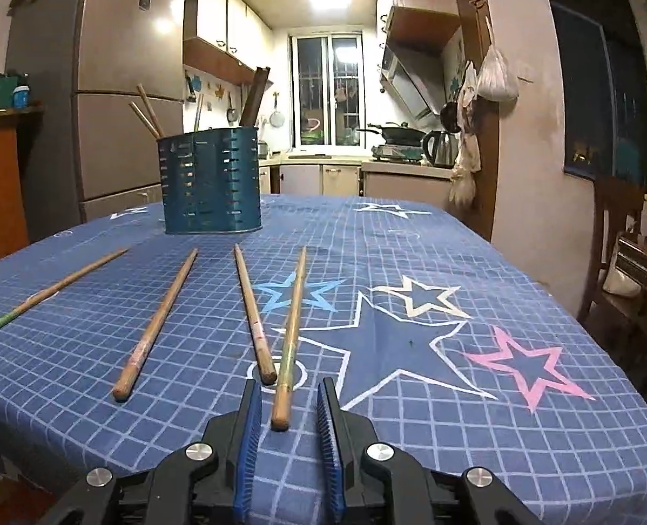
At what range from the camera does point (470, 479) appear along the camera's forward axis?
62 mm

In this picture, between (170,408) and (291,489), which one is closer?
(291,489)

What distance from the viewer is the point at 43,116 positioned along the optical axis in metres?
0.737

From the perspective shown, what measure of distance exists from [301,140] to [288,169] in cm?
64.2

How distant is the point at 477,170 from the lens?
1294 mm

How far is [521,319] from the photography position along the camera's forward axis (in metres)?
0.199

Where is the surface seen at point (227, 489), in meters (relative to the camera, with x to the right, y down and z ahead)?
(-0.021, 0.052, 0.061)

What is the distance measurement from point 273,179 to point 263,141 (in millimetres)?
482

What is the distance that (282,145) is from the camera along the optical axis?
3.425 meters

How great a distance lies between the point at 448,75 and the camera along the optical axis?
1.809 m

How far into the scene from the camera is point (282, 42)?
3.058 metres

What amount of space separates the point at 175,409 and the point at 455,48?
2150mm

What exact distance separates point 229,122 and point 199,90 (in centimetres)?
63.7

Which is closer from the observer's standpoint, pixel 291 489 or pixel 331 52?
pixel 291 489

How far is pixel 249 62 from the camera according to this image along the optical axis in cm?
246.0

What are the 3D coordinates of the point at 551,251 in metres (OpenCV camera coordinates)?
(1.070, -0.087, 1.295)

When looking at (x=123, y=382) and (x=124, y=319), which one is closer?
(x=123, y=382)
